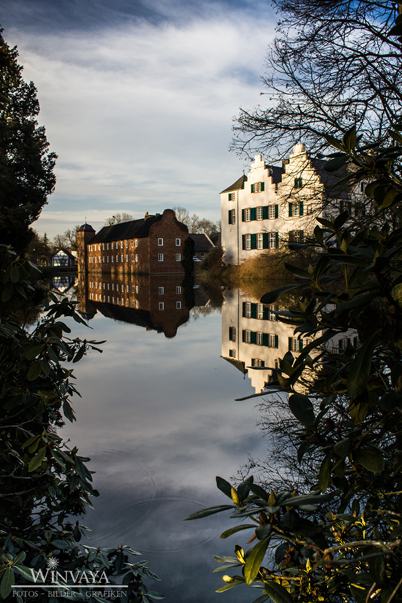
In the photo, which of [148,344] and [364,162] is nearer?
[364,162]

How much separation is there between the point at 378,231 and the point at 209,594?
8.76ft

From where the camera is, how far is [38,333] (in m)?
2.48

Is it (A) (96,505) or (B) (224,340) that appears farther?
(B) (224,340)

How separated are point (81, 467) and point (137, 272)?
5359cm

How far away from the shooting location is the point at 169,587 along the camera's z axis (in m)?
2.86

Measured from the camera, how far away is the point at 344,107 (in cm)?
922

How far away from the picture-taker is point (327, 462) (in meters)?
1.14

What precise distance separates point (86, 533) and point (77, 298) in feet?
71.6

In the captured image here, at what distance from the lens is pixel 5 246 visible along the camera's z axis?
2.51m

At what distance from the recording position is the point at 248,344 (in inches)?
453

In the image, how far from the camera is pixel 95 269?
69438mm

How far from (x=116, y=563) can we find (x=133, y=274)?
54.9m

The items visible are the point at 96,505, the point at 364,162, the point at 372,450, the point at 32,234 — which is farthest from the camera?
the point at 32,234

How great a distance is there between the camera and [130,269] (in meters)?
57.3

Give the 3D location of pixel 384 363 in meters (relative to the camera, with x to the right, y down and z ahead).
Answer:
(0.70, 0.24, 1.63)

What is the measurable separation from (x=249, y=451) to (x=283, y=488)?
4.60 feet

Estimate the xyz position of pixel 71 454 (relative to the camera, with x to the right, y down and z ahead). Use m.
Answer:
(-0.76, 0.90, 2.52)

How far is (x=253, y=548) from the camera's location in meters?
0.80

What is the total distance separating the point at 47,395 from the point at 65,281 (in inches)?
1876

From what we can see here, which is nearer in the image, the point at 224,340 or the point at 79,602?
the point at 79,602

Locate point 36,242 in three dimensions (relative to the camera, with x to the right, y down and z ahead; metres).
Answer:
(-20.03, -7.22, 51.97)

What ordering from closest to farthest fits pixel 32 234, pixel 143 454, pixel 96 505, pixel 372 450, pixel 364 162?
pixel 372 450 → pixel 364 162 → pixel 96 505 → pixel 143 454 → pixel 32 234
